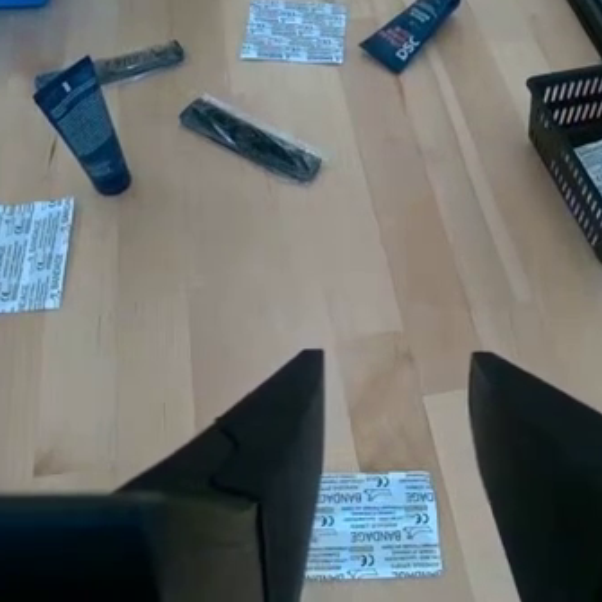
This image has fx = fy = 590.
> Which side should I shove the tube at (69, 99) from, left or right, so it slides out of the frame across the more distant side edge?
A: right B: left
B
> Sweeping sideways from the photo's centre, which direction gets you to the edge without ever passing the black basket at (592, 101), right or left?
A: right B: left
B
